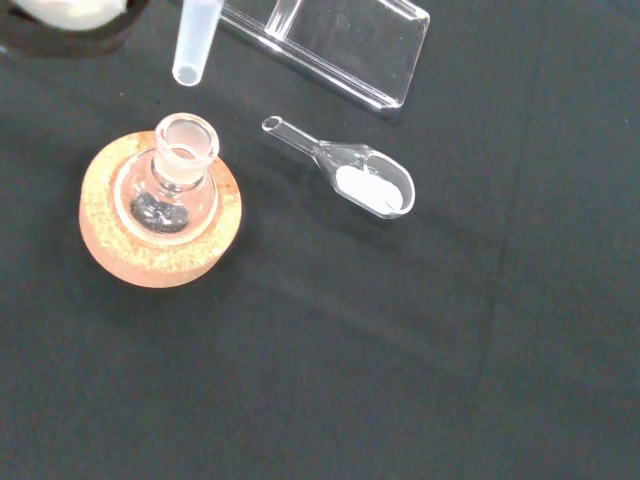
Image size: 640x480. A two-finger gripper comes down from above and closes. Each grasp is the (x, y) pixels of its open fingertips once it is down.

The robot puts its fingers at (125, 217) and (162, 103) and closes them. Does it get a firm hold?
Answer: Yes

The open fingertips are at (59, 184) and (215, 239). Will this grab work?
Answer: No

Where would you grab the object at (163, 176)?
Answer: [[96, 146], [245, 193]]

